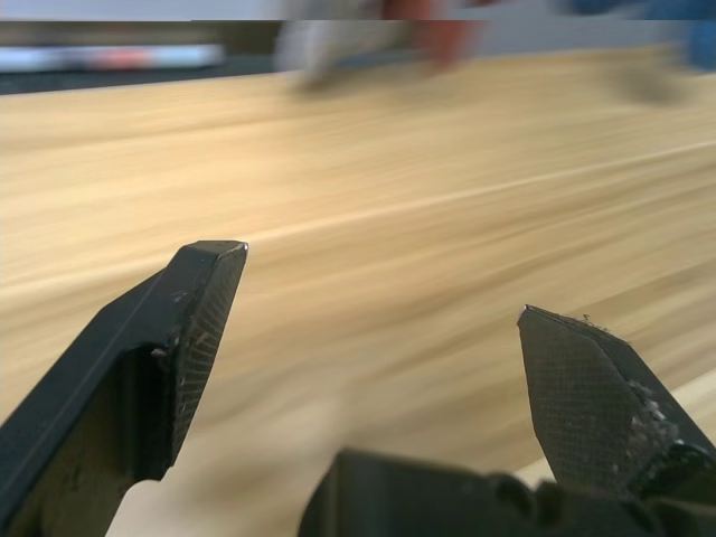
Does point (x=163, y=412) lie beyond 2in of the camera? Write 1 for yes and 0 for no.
1
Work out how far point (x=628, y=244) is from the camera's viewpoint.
23.7cm.
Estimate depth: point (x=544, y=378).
9.6cm.
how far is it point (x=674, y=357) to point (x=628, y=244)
6.2cm.
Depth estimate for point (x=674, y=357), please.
21.0cm.
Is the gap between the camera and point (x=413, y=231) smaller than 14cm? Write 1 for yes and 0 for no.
0
